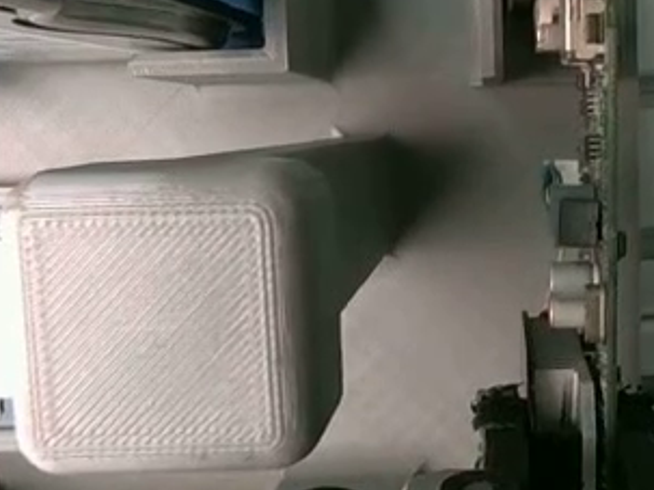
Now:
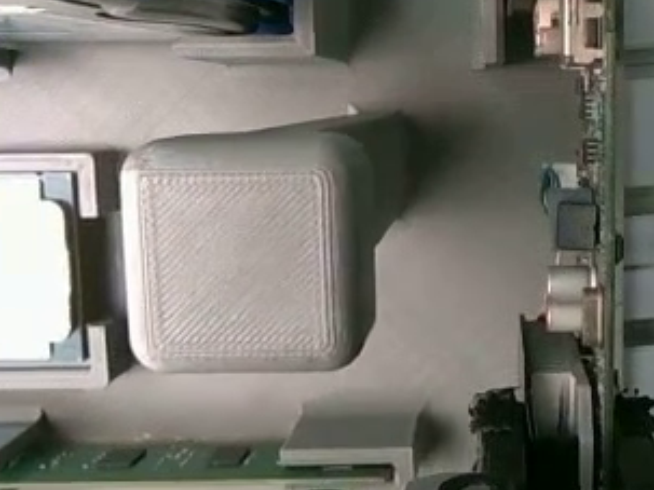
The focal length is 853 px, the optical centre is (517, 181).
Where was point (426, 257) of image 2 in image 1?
[418, 300]
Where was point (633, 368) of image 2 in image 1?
out of view
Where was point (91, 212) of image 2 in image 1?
hidden
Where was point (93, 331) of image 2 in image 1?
hidden
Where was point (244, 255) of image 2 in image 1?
[162, 321]
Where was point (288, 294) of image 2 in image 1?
[218, 372]
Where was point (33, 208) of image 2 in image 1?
out of view
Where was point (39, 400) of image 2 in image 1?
out of view
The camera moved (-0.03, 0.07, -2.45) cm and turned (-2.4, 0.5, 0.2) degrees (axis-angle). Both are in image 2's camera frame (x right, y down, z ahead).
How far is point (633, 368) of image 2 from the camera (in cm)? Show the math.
Match in image 1: out of view, so can't triangulate
Estimated depth: about 25.5 cm
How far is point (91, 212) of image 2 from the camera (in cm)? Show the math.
Match in image 1: hidden, so can't triangulate
Estimated depth: about 22.8 cm
